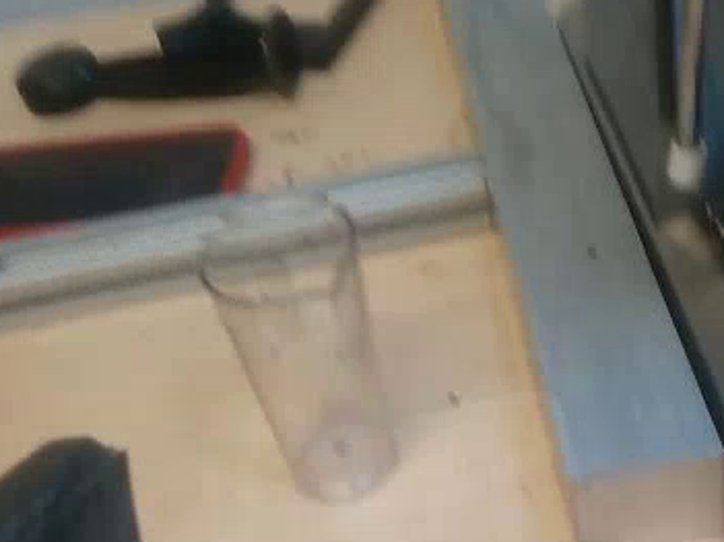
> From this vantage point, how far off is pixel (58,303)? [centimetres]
57.2 cm
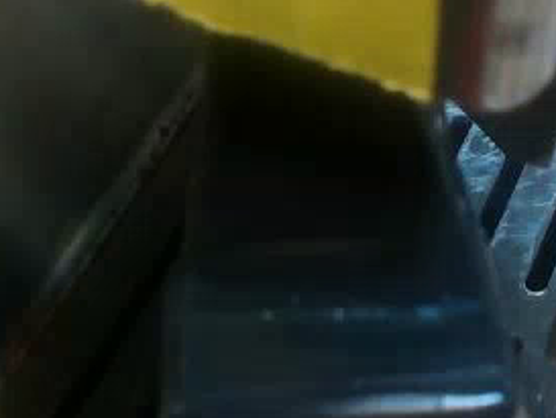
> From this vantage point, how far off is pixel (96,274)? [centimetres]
28.2 cm
